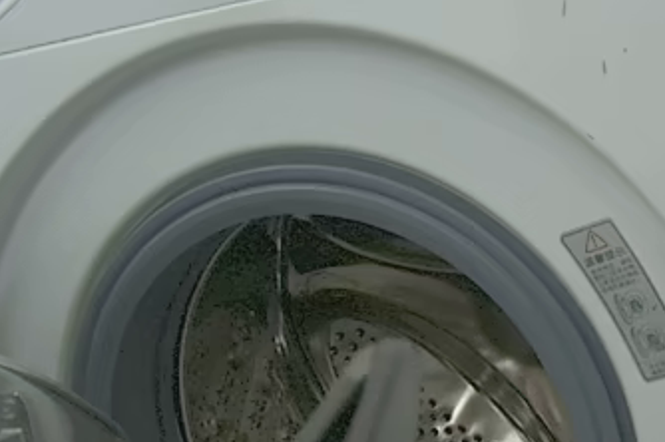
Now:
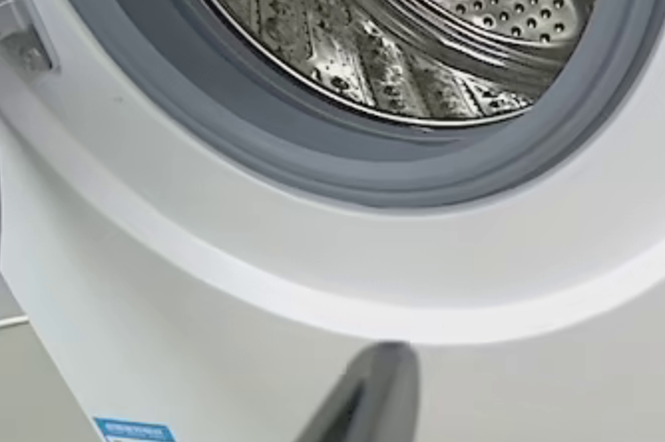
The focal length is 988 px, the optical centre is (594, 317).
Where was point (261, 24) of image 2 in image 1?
out of view
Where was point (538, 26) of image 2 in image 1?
out of view
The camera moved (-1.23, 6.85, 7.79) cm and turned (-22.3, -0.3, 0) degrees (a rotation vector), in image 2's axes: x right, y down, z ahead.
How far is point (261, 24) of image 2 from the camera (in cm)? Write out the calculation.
Same point in image 1: out of view, so can't triangulate
Depth by eye ≈ 61.0 cm
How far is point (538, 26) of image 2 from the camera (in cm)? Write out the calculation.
Same point in image 1: out of view, so can't triangulate
Depth by eye ≈ 84.9 cm
